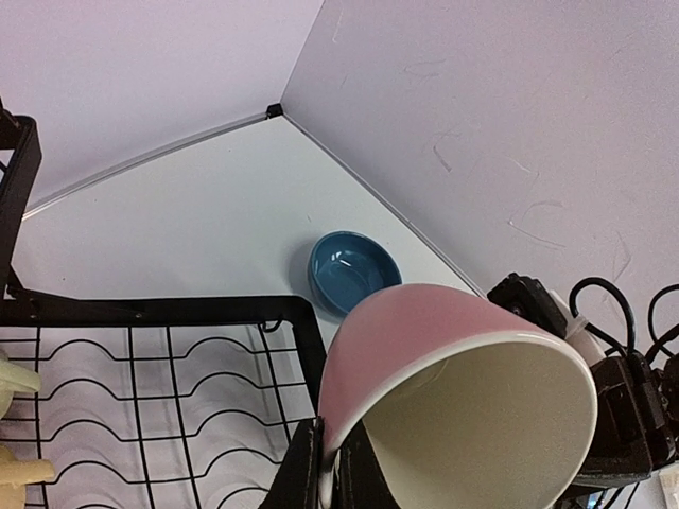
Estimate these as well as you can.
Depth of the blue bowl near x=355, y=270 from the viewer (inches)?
Somewhere near 17.6in.
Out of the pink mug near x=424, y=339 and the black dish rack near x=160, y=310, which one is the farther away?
The black dish rack lies farther out.
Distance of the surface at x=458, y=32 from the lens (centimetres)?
41.0cm, roughly.
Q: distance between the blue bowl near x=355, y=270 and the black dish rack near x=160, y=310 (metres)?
Looks like 0.246m.
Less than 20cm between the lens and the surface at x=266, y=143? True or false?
false
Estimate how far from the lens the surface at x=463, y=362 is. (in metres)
I'd estimate 0.134m.
